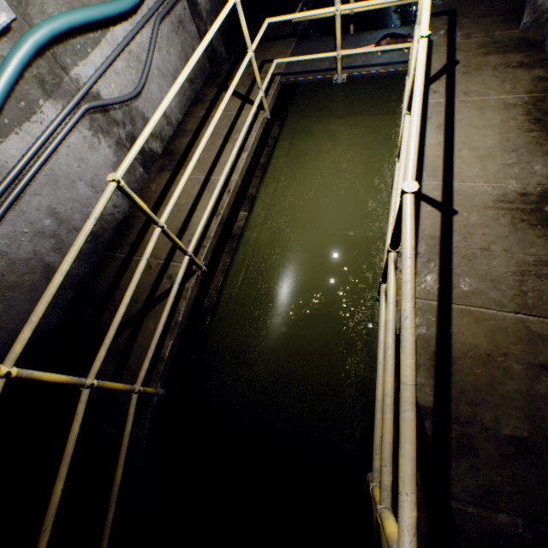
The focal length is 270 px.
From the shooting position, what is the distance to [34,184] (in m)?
2.57

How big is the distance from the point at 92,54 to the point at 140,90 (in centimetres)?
56

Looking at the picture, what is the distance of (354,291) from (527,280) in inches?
63.5

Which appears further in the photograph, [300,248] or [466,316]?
[300,248]

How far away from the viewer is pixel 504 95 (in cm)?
296

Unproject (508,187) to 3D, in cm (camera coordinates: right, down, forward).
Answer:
(211, -78, 247)

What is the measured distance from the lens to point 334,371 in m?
3.04

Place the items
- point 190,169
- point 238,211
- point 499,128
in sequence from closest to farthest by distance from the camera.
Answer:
point 190,169 < point 499,128 < point 238,211

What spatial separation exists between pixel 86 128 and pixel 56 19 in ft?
2.86

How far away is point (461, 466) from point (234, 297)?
106 inches

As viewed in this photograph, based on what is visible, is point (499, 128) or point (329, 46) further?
point (329, 46)

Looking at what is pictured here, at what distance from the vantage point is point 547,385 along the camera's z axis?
1775 mm

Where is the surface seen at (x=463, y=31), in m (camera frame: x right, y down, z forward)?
(2.51, -3.21, 3.62)

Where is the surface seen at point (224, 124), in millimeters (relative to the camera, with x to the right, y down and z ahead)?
(-707, -2145, 3934)

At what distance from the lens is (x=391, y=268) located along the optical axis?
161 centimetres

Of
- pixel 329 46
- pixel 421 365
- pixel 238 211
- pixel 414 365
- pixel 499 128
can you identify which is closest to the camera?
pixel 414 365

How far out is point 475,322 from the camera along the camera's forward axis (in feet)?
6.68

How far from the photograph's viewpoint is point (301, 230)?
3.99m

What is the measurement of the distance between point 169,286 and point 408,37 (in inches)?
172

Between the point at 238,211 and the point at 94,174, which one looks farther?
the point at 238,211

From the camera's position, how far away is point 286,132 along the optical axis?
488cm

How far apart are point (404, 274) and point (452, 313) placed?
1385 mm

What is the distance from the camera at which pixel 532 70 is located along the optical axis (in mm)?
3029
